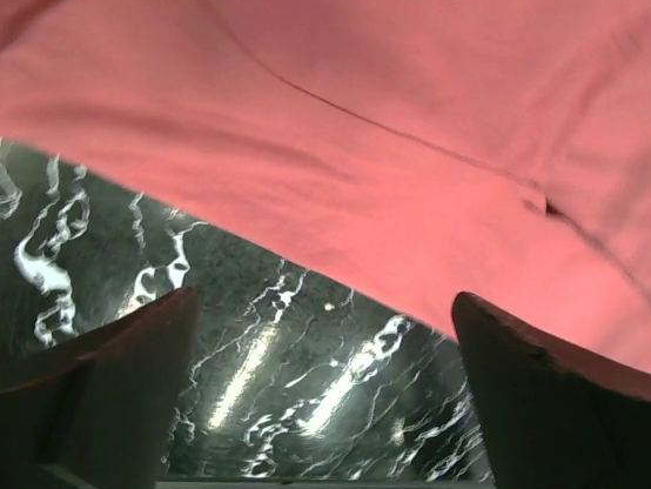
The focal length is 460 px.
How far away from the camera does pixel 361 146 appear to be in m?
0.229

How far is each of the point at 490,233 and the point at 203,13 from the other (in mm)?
199

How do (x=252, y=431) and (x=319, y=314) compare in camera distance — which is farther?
(x=252, y=431)

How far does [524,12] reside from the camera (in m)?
0.209

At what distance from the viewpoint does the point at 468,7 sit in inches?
7.96

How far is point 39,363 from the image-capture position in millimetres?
85

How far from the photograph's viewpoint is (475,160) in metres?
0.247

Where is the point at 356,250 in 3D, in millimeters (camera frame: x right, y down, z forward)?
(17, 4, 257)

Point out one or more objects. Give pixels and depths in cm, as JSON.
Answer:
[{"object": "shirt", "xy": [400, 111], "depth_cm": 22.5}]

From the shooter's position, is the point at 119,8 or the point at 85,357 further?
the point at 119,8

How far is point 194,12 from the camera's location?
0.178 m

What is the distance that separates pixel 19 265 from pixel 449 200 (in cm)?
22.3

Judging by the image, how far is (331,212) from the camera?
9.57 inches

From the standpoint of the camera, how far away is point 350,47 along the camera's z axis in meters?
0.202

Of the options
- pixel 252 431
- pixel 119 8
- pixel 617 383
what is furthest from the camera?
pixel 252 431

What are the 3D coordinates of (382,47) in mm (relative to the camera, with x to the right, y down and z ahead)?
(26, -89, 206)

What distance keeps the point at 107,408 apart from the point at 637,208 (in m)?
0.340
